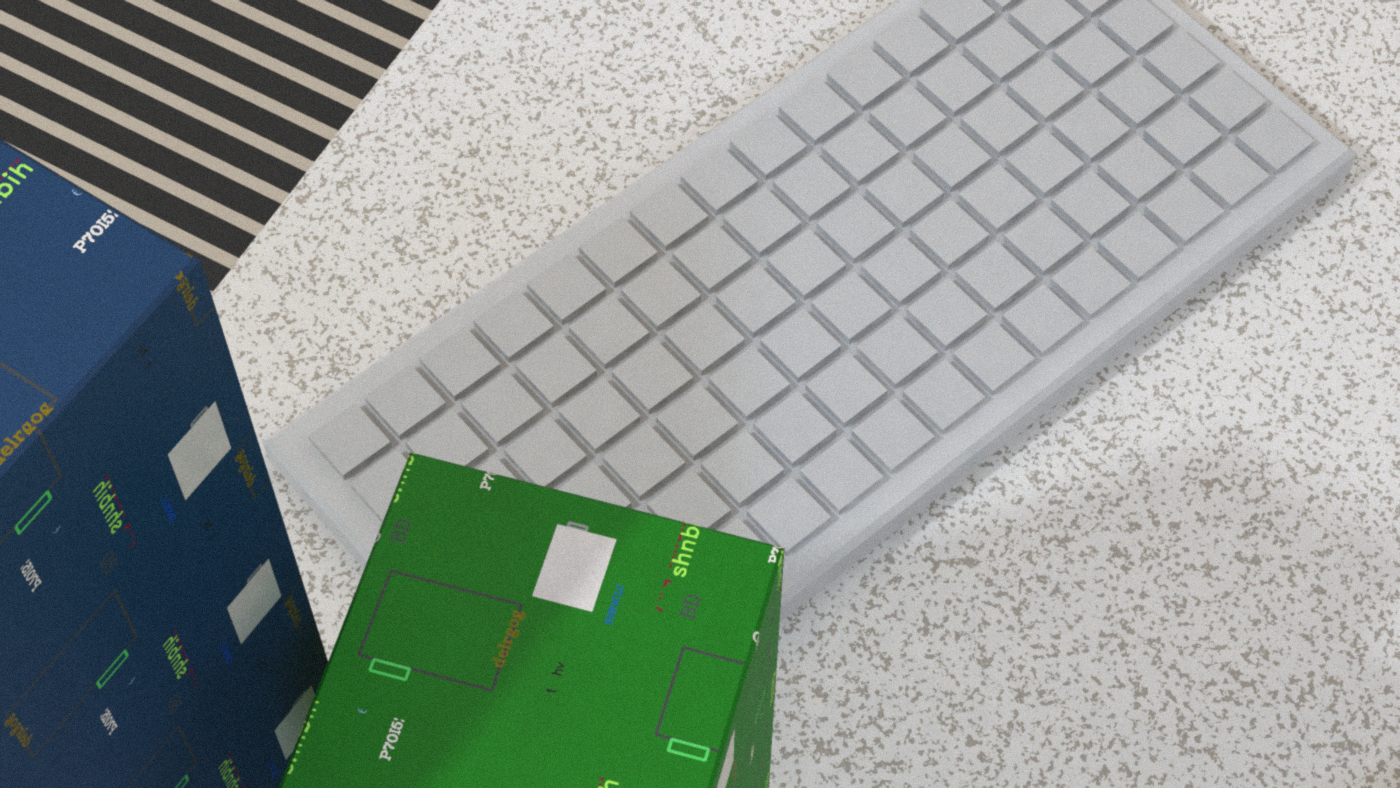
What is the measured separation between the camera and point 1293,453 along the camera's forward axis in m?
0.700

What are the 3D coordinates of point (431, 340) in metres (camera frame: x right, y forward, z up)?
(-0.075, 0.703, 0.015)

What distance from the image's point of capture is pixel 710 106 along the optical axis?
760mm

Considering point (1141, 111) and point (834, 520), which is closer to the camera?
point (834, 520)

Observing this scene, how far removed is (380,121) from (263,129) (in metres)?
1.059

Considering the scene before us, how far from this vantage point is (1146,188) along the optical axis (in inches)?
28.52

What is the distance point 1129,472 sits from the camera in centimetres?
69.7

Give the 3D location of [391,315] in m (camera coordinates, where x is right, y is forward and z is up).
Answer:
(-0.089, 0.723, 0.023)

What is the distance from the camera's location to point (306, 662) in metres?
0.504

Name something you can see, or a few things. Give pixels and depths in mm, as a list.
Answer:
- keyboard (846, 282): 708 mm

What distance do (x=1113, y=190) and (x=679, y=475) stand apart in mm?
155

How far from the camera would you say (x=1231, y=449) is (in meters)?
0.701

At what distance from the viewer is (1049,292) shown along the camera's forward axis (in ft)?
2.319

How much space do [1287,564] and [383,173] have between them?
11.25 inches

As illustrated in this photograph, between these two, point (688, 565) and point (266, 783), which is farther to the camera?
point (266, 783)

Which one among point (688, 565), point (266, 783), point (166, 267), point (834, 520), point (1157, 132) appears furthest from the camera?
point (1157, 132)

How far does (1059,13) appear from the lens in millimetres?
756
